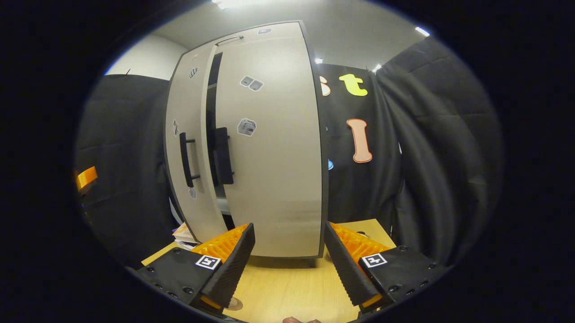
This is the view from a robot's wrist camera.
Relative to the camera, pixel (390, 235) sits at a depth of 77.8 cm.
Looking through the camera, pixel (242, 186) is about 33.2 cm away.
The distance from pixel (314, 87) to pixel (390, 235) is 121.2 cm.
